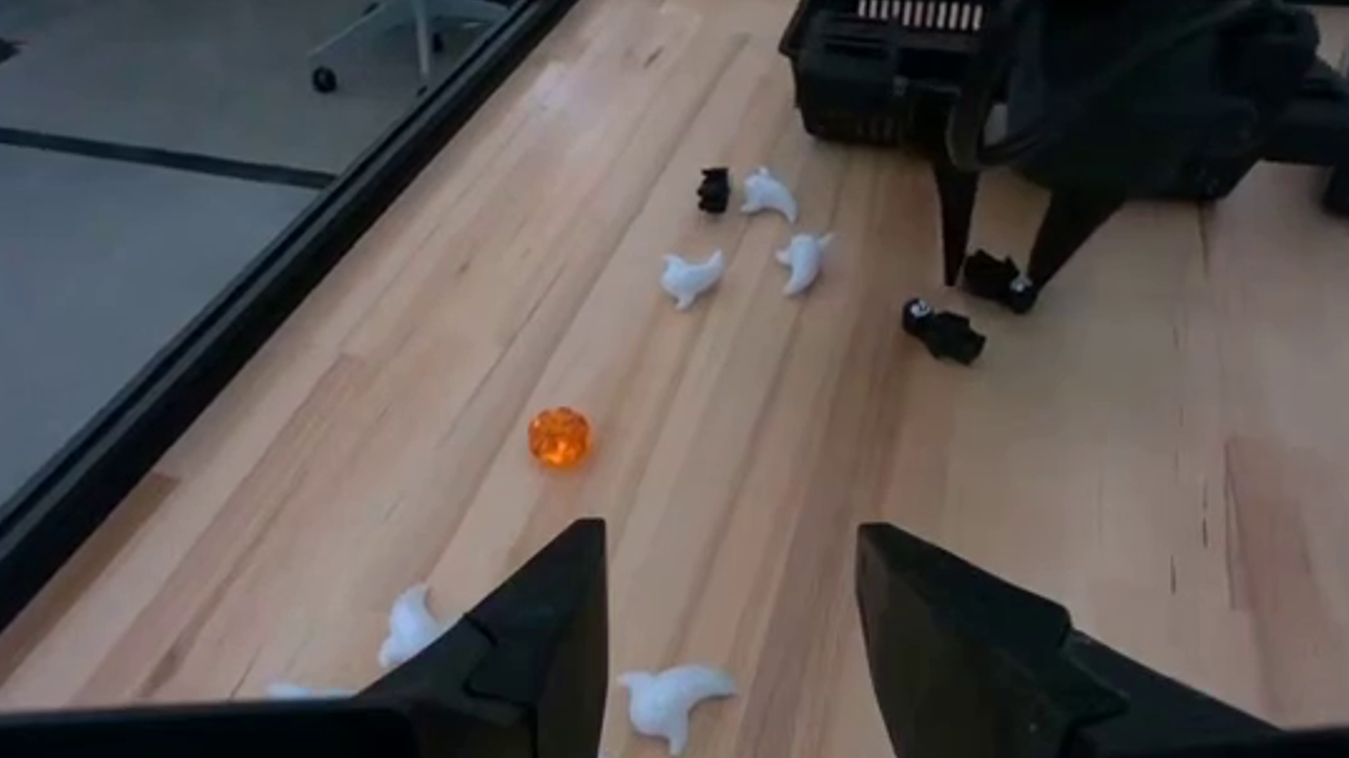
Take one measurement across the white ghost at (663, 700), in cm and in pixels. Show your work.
Actual size ≈ 2.5 cm
Opposite edges: (636, 731), (695, 666)
Size in pixels = √((695 - 636)² + (731 - 666)²) = 88 px
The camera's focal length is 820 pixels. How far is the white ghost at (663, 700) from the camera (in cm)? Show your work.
Depth = focal length · actual size / size in pixels = 820 · 2.5 / 88 = 23.3 cm
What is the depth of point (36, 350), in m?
1.69
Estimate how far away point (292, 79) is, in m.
2.44
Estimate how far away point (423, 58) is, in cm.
239.9
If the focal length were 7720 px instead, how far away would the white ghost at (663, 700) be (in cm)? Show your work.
Depth = focal length · actual size / size in pixels = 7720 · 2.5 / 88 = 219.3 cm
